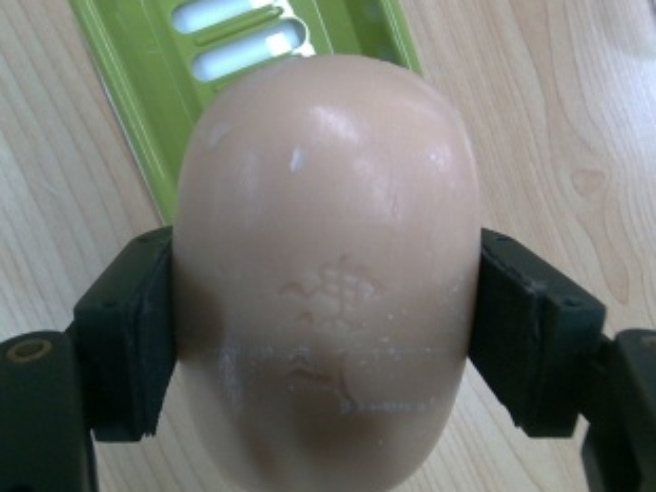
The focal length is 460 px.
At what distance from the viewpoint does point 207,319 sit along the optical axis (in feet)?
0.262

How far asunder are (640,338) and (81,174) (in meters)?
0.171

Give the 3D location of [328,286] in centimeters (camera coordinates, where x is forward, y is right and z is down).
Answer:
(7.5, 0.0, 0.6)

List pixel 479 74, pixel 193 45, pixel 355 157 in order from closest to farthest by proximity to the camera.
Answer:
pixel 355 157 → pixel 193 45 → pixel 479 74

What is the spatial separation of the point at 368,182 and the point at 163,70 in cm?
11.7

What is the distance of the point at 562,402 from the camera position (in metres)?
0.076

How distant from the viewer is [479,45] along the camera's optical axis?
18.6 cm

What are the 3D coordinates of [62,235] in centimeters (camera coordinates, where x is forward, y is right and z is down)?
(16.5, -10.0, -0.4)

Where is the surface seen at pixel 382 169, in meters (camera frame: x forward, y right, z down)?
(0.073, 0.008, -0.012)

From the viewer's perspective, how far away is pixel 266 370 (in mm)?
79

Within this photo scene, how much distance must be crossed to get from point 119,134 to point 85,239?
0.042 meters

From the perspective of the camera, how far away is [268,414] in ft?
0.267

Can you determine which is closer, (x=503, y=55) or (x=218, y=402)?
(x=218, y=402)

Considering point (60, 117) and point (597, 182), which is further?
point (597, 182)

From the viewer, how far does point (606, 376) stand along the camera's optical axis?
0.071 m

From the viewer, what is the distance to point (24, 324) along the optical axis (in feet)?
0.542

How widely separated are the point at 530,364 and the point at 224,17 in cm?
14.9

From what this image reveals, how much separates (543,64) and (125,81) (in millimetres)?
160

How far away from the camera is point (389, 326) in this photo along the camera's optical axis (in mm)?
78

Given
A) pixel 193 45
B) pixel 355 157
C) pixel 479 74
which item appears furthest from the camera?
pixel 479 74

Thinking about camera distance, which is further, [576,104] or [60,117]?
[576,104]

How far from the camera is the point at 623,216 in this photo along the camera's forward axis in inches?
8.07

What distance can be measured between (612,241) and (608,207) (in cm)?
1.5
